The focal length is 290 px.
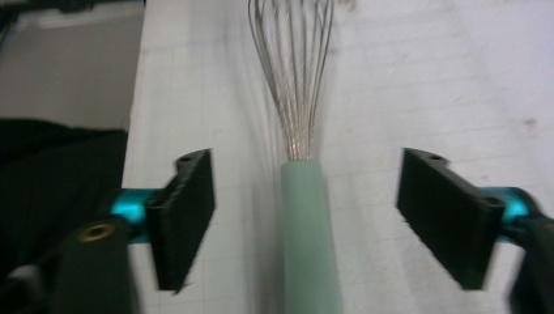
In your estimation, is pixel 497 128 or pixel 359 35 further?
pixel 359 35

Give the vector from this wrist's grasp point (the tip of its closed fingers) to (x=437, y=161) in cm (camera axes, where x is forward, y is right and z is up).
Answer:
(-2.2, 4.2, 0.5)

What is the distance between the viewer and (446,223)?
80 millimetres

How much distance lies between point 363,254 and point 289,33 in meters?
0.17

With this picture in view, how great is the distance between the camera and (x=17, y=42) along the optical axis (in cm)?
110.7

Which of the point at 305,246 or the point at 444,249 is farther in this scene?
the point at 305,246

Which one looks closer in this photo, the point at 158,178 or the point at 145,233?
the point at 145,233

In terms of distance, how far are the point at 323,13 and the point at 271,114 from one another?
0.334 ft

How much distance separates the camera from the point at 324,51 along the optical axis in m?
0.21

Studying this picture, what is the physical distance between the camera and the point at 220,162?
17.7cm

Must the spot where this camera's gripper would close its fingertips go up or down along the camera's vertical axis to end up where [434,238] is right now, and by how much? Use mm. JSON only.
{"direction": "down", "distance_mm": 19}

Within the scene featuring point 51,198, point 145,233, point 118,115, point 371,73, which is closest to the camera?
point 145,233

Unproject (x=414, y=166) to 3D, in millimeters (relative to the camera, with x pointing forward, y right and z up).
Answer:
(95, 47, -3)

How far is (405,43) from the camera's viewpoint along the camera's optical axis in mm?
209

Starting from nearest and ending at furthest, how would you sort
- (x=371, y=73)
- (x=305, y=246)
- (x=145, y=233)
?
(x=145, y=233) < (x=305, y=246) < (x=371, y=73)

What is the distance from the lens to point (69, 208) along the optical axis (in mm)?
281

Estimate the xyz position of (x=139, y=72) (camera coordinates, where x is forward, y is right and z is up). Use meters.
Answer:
(0.210, -0.102, 0.062)

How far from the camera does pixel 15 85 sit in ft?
3.36

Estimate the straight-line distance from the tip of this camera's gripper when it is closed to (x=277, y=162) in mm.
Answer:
64

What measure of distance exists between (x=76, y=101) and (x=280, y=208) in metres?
1.09

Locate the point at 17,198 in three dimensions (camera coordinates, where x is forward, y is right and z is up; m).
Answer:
(0.280, -0.257, -0.041)

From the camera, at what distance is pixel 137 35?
3.548 ft

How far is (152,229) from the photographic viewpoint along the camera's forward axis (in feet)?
0.24

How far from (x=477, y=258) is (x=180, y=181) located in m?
0.08

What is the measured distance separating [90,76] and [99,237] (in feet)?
3.88

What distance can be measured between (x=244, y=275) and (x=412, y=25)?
214 mm

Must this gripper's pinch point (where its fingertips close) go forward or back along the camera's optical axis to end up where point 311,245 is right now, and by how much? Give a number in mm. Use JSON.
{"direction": "forward", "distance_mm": 21}
